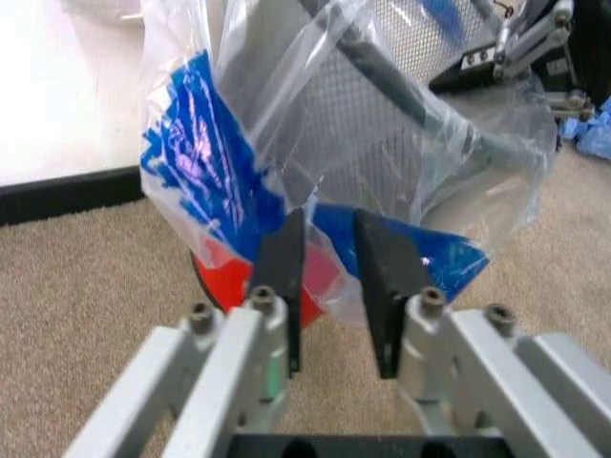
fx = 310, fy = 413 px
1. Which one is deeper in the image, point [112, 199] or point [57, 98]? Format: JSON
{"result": "point [112, 199]"}
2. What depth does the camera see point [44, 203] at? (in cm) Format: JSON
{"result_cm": 45.0}
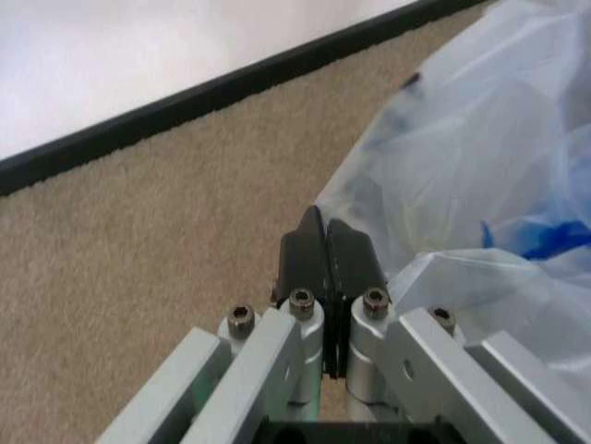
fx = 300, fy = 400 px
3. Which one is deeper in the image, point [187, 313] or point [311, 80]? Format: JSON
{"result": "point [311, 80]"}
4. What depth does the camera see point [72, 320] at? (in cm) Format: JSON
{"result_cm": 40.0}
